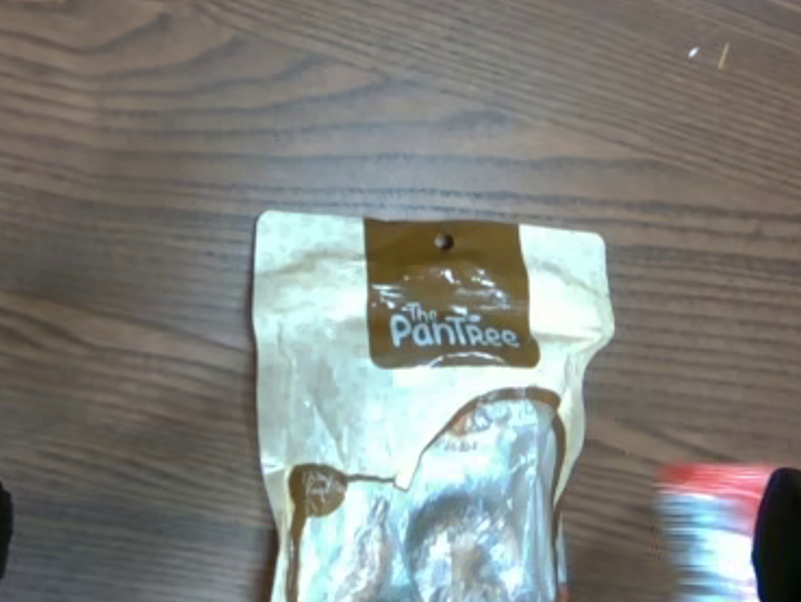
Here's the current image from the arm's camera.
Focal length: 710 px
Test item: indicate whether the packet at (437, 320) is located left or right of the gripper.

Right

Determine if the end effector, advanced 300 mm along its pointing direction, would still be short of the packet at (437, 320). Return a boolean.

False

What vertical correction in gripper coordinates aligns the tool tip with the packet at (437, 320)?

Down 79 mm

